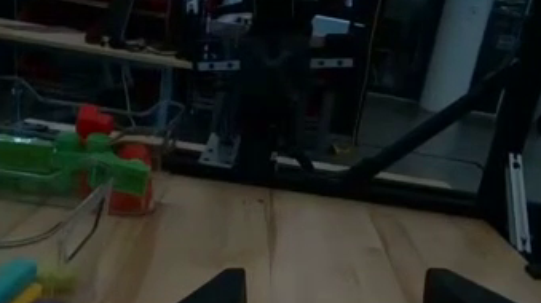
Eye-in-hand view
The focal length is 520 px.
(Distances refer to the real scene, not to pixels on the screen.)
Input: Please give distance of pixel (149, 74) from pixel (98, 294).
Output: 276 cm
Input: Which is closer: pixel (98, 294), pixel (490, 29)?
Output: pixel (98, 294)
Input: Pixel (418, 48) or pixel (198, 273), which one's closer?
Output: pixel (198, 273)
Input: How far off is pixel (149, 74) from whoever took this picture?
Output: 308 cm
